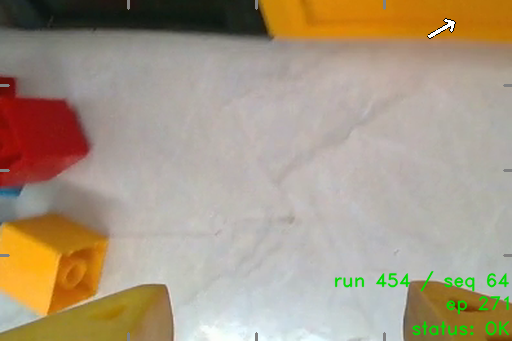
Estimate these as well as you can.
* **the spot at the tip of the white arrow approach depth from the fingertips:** 8.7 cm.
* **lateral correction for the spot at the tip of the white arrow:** Right.
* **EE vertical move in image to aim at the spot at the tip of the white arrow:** Up.
